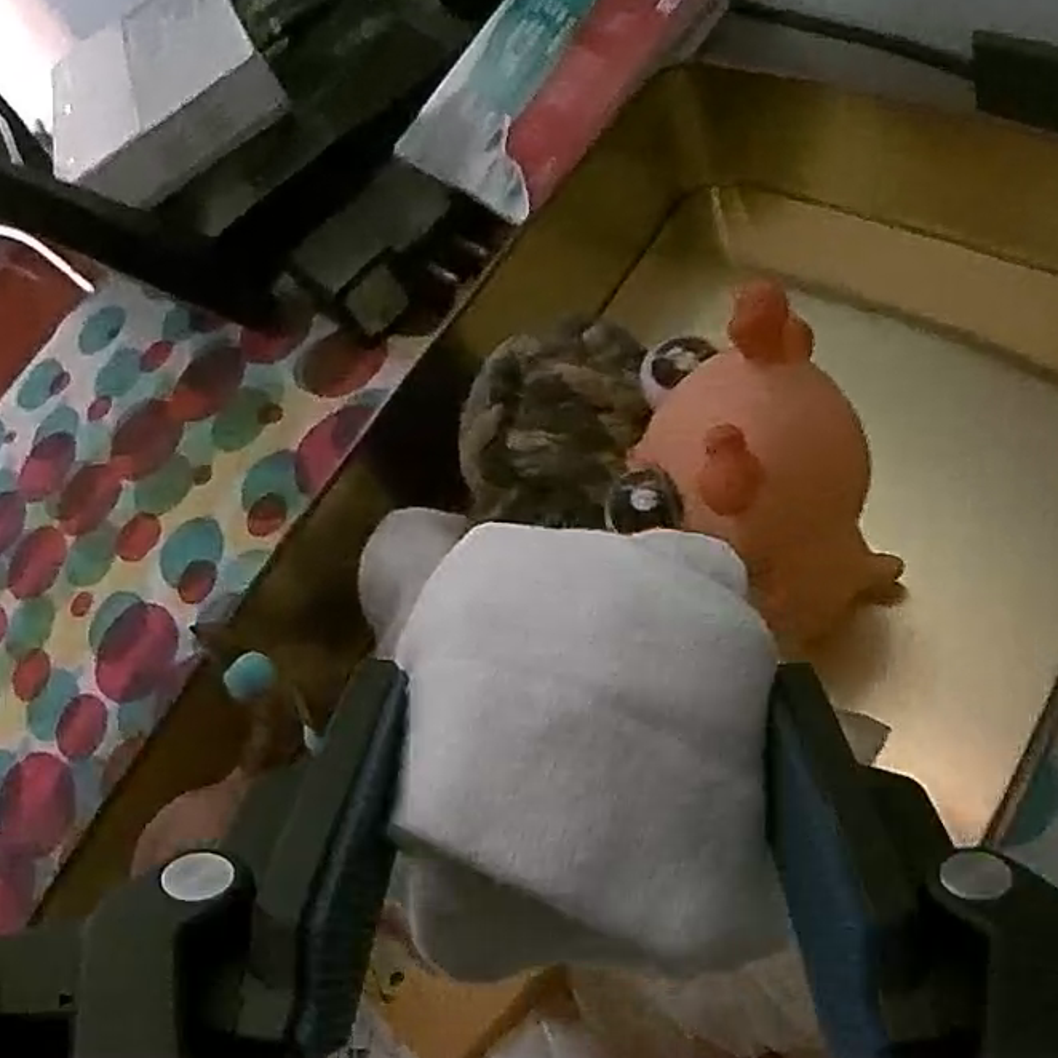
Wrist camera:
Since the gold tin tray at (985,280) won't move, the white box at (168,85) must go to the right in the image to meet it.
the on-screen vertical direction for getting the white cloth at (585,711) to the gold tin tray at (985,280) is up
If the robot picked up the white cloth at (585,711), it would carry it to the orange big-eyed toy by moving it to the right in the frame.
